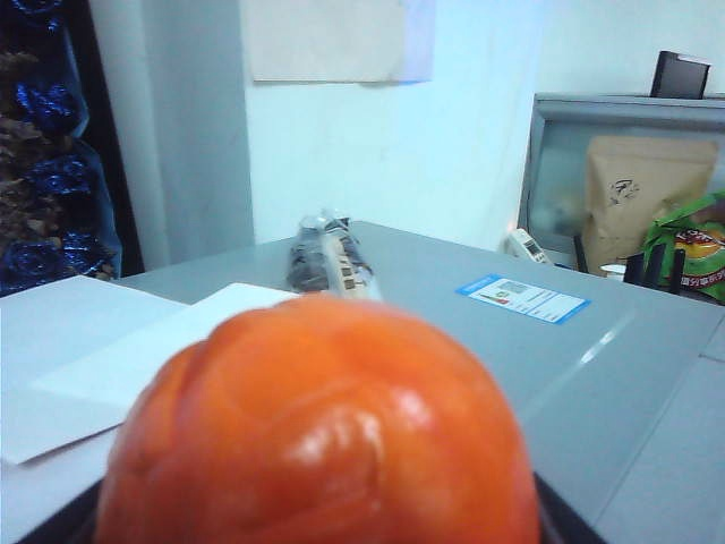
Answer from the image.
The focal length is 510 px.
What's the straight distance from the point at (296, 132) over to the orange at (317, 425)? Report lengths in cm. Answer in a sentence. In the real scene, the point at (296, 132) and the orange at (317, 425) are separated by 50.7 centimeters, point to point.
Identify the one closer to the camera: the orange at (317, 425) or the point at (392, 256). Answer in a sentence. The nearer to the camera, of the orange at (317, 425) and the point at (392, 256), is the orange at (317, 425).
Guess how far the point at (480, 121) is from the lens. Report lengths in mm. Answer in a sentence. The distance from the camera to the point at (480, 121) is 789 millimeters.
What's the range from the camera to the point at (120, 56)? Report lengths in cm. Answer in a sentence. The depth of the point at (120, 56) is 56.7 centimeters.
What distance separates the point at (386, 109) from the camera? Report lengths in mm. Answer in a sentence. From the viewpoint of this photo, the point at (386, 109) is 627 millimeters away.
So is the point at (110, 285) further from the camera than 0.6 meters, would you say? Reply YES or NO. NO
